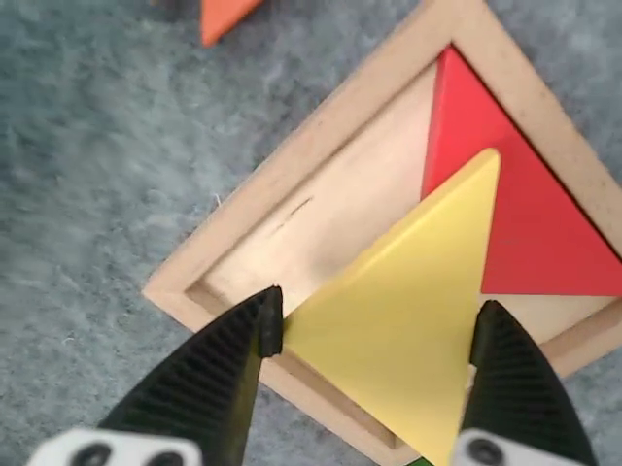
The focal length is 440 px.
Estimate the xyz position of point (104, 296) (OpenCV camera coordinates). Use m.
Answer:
(-0.072, 0.021, 0.148)

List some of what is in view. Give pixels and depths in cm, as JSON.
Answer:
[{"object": "red triangle", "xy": [525, 215], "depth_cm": 12.2}, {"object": "square wooden tray", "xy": [321, 146], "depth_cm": 11.6}, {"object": "yellow triangle", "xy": [408, 311], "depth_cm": 11.4}]

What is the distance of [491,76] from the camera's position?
0.348 feet

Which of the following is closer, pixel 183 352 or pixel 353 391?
pixel 183 352

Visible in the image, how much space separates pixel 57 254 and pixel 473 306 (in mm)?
128

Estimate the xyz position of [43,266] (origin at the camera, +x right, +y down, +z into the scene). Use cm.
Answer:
(-9.0, 1.1, 14.3)

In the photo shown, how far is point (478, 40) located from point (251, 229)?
0.078 meters

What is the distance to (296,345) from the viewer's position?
12.1 centimetres

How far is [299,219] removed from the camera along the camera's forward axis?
0.132 meters

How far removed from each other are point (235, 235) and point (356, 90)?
0.174 feet

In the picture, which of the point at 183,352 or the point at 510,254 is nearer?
the point at 183,352

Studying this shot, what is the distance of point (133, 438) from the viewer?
0.237ft

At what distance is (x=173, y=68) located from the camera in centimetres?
11.5

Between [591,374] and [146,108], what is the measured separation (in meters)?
0.174

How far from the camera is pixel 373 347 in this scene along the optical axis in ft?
0.395

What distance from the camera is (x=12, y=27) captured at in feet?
0.364

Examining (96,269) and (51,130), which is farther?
(96,269)

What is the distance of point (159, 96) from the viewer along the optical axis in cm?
11.8
